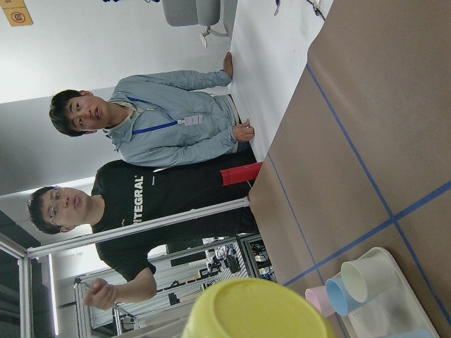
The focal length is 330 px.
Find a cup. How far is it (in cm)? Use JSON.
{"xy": [368, 276], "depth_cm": 58.3}
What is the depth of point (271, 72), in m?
1.20
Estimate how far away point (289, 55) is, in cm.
104.3
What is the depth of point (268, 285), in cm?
16.5
